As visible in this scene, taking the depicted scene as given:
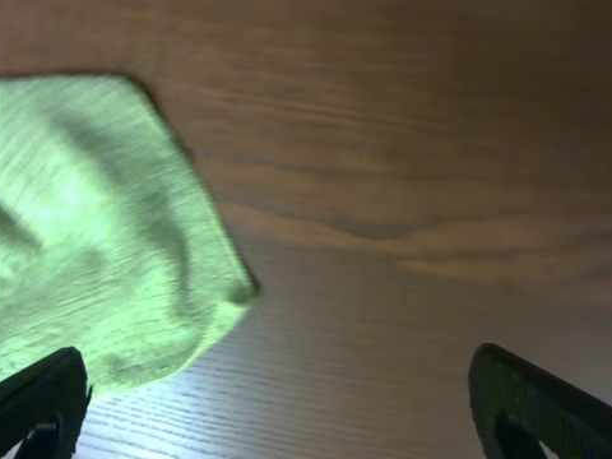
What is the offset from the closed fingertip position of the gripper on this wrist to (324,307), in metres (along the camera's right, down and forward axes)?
(0.020, 0.015, 0.167)

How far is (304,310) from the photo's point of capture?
26.2 cm

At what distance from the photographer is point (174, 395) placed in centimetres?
26.4

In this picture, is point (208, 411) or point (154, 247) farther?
point (208, 411)

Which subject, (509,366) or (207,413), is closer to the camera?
(509,366)

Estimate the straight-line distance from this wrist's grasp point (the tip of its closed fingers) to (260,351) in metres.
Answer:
0.175

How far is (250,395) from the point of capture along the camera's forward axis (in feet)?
0.871

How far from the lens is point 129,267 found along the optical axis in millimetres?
234

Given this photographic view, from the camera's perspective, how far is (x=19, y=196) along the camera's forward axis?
240 millimetres

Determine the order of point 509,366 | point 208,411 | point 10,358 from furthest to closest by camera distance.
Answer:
point 208,411 > point 10,358 > point 509,366

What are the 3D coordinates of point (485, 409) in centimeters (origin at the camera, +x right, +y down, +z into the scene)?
(3.7, 3.7, 8.9)

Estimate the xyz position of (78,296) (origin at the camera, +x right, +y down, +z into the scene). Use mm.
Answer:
(-135, 40, 234)

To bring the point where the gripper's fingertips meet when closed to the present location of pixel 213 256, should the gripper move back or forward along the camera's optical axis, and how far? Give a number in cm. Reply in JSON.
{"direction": "forward", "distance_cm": 16.1}

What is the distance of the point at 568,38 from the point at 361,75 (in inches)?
4.76

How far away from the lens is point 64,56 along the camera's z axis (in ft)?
0.796

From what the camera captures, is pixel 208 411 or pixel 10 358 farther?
pixel 208 411

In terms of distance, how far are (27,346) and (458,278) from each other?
0.860 feet

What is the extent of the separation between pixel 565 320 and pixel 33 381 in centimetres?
28.6

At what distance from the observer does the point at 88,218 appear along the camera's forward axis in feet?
0.766

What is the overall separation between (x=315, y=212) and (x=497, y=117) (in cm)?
12.2

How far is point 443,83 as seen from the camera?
0.252 meters

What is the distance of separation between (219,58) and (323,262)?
14.0cm

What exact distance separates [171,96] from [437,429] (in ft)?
0.880

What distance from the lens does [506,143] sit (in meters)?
0.256

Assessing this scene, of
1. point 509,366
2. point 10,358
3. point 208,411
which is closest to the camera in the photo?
point 509,366

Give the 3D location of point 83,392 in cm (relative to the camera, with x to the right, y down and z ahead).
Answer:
(-5.2, 3.8, 9.3)

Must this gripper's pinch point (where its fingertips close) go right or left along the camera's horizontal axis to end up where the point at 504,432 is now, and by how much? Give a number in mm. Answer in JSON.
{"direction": "right", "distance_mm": 46}
